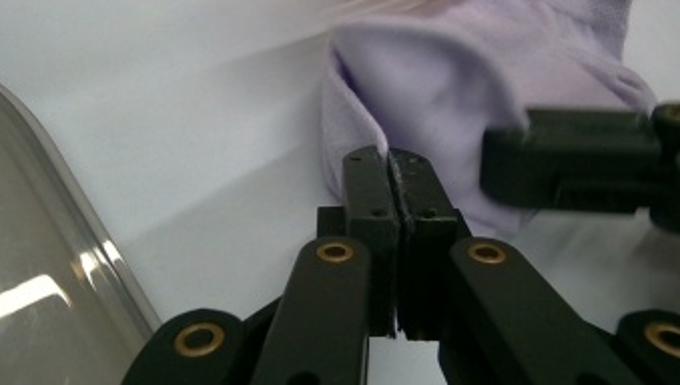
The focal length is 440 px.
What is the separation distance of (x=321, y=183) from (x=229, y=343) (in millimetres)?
72

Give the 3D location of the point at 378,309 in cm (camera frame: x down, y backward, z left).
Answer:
(2.1, -7.9, -0.7)

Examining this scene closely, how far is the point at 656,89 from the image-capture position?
22.0cm

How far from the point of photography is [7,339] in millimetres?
83

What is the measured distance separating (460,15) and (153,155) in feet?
0.41

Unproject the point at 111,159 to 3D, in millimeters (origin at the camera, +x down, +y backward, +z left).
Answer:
(-8, -106, 56)

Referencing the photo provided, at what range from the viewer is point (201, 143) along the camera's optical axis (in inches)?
4.57

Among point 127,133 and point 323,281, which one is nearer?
point 323,281

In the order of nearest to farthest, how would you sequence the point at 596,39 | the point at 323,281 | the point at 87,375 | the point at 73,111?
1. the point at 323,281
2. the point at 87,375
3. the point at 73,111
4. the point at 596,39

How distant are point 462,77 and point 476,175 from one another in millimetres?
27

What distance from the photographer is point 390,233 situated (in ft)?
0.25

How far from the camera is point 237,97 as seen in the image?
4.97 inches

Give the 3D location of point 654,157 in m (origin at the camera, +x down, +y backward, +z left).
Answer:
(-0.008, -0.099, -0.072)

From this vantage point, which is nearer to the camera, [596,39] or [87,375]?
[87,375]

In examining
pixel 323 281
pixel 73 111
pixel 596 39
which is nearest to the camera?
pixel 323 281

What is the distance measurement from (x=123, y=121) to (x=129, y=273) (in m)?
0.04

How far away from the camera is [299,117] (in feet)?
0.43

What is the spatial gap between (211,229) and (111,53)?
57mm

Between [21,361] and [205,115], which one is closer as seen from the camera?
[21,361]

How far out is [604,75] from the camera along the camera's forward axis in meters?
0.18

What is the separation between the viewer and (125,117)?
111 millimetres

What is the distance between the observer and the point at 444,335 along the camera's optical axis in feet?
0.25
